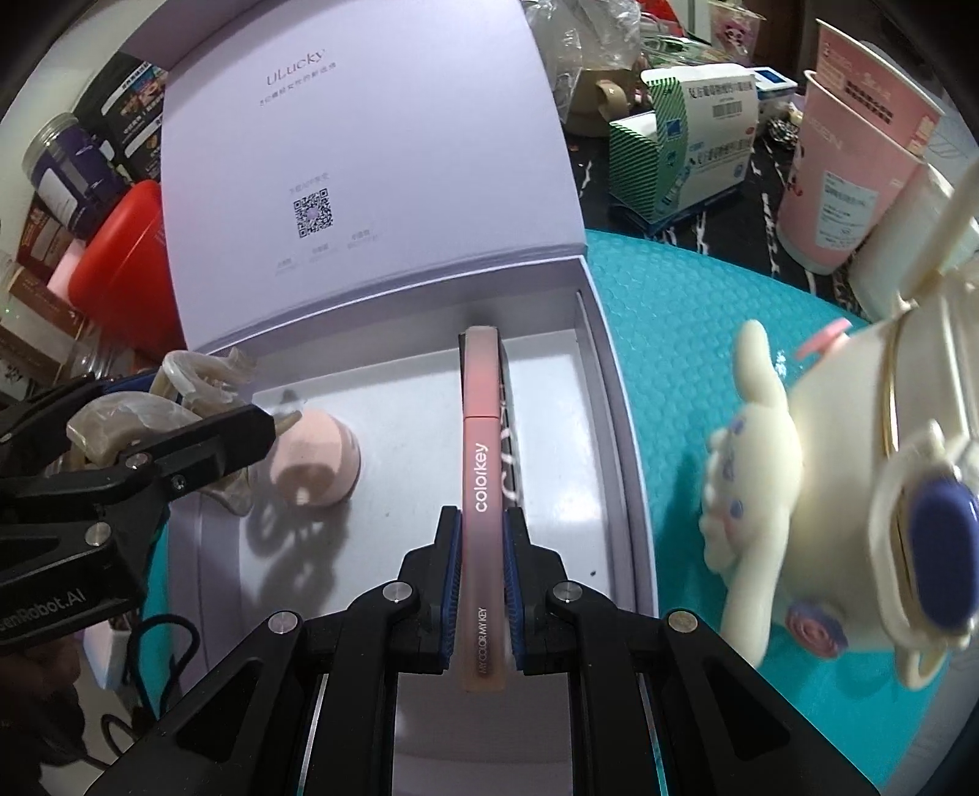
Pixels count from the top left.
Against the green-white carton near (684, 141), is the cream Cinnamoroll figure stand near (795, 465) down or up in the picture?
down
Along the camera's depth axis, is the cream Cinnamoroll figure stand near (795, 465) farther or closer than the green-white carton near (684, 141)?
closer
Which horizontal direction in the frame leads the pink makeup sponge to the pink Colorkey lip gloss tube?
right
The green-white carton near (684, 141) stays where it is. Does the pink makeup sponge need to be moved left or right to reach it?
right
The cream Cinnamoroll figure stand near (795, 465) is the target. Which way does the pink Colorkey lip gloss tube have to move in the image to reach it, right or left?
right
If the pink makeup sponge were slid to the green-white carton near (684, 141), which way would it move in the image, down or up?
up
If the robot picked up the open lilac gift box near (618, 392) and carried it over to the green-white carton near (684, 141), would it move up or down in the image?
up
